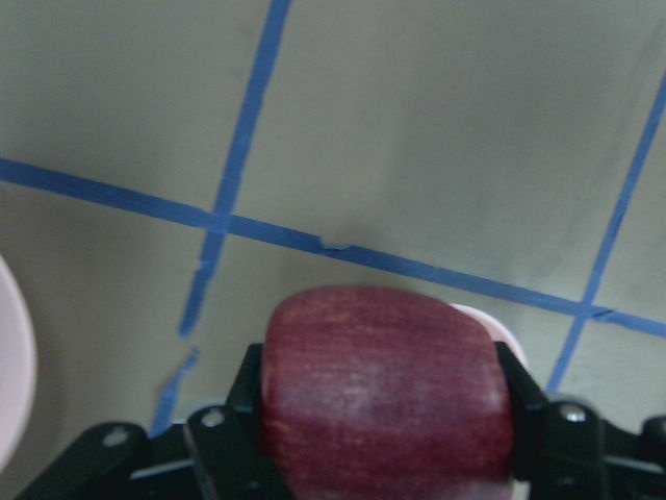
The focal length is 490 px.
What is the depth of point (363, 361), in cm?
12.1
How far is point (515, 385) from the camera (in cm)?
12.3
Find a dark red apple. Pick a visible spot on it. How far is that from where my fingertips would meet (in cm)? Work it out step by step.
Where the fingertips would meet: pixel (376, 366), depth ≈ 15.9 cm
Dark red apple: pixel (385, 398), depth ≈ 11.7 cm
Ahead = object depth − fingertip depth = 11.7 − 15.9 = -4.2 cm
Right of the fingertips ≈ -0.1 cm
Down from the fingertips ≈ -0.3 cm
Distance = √(ahead² + right² + down²) = √((-4.2)² + (-0.1)² + (-0.3)²) = 4.2 cm
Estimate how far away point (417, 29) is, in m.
0.25
